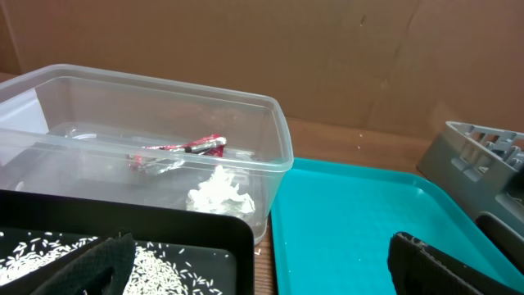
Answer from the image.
What's the distance from the claw tips to the black tray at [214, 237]? -> It's 19 centimetres.
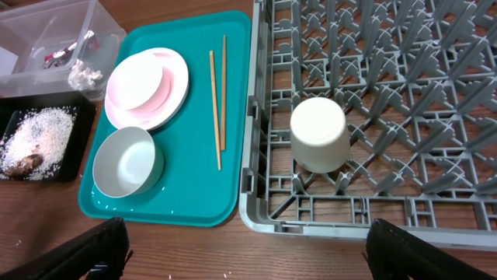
What's the distance from the claw tips to the grey rack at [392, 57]? -> It's 39 centimetres.
